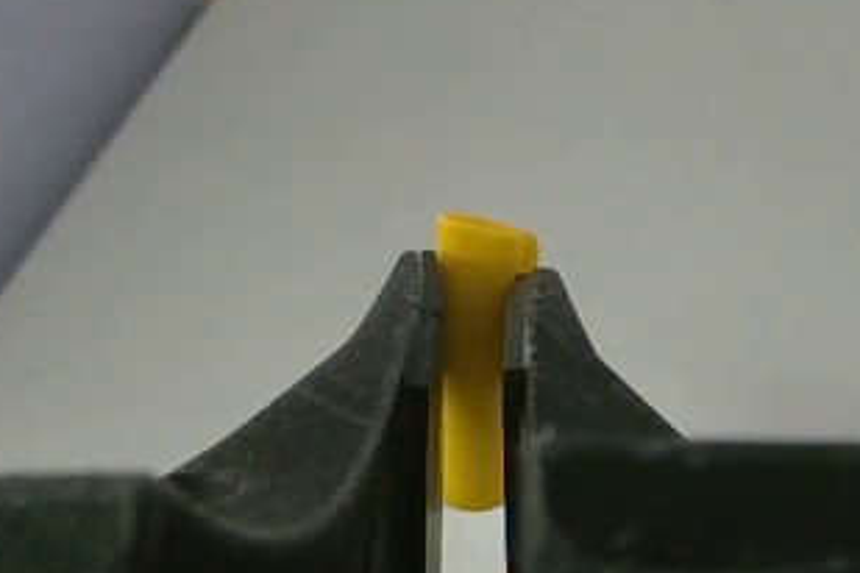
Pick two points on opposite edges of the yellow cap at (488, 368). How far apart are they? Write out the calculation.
True span ≈ 4.2 cm
Opposite edges: (488, 221), (488, 507)
Span in the image = 507 − 221 = 286 px
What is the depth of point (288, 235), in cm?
66.9
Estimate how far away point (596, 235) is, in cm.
54.9
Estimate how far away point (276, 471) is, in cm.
7.9
